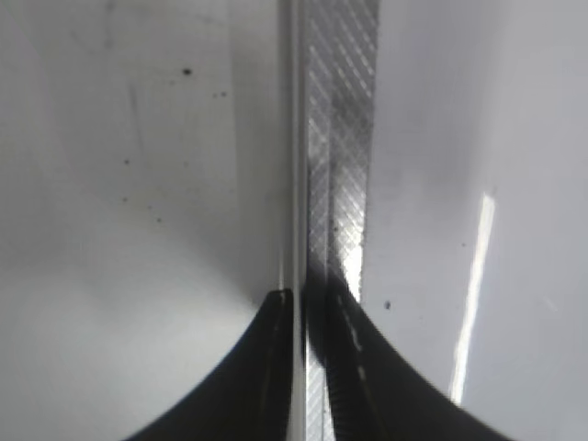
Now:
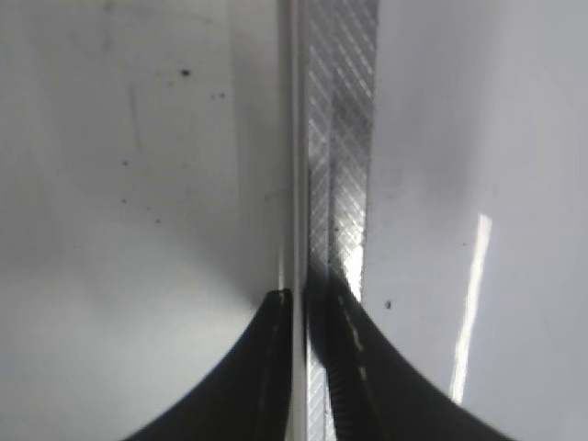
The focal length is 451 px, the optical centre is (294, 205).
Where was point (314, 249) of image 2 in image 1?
[313, 249]
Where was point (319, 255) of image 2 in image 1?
[318, 255]
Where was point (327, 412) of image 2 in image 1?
[326, 411]
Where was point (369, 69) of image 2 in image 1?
[370, 69]
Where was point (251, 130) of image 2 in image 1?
[251, 130]
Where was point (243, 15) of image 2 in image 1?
[243, 14]
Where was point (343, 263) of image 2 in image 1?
[342, 263]
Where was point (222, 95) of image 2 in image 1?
[224, 94]
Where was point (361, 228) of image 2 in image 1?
[360, 228]
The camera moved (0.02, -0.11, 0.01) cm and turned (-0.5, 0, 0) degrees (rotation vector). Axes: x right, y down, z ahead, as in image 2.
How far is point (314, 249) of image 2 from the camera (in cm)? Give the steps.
In image 1: (313, 249)
Lens distortion: small
With the camera's turn undone = (313, 249) rotated by (0.5, 0, 0) degrees = (313, 245)
Disparity in y = 245 - 249 = -4 px, too small to triangulate
Estimated depth ≈ 11.2 cm
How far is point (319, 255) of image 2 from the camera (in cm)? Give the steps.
In image 1: (318, 255)
Lens distortion: small
With the camera's turn undone = (318, 255) rotated by (0.5, 0, 0) degrees = (318, 251)
Disparity in y = 251 - 255 = -4 px, too small to triangulate
Estimated depth ≈ 11.3 cm
